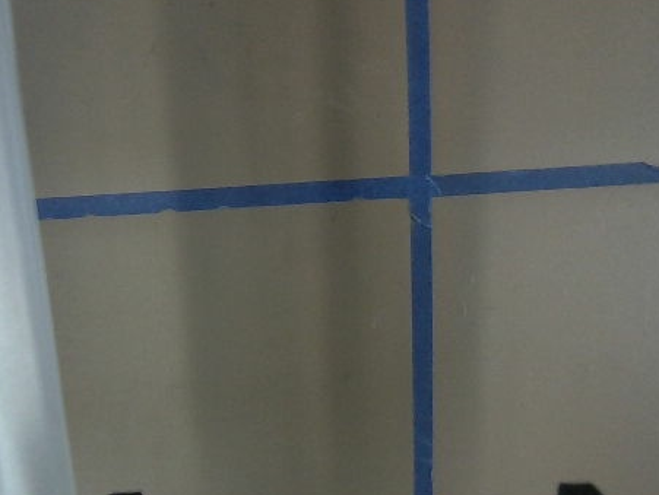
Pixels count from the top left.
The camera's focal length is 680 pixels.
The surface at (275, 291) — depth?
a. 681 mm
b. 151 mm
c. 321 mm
c
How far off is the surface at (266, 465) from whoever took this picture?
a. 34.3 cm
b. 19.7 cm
a
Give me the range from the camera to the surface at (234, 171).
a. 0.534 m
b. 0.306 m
b
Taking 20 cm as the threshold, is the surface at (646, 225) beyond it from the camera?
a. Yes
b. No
a
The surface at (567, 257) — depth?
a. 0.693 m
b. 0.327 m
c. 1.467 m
b
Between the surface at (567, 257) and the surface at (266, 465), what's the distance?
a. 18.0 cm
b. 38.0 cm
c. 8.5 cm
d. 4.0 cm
a
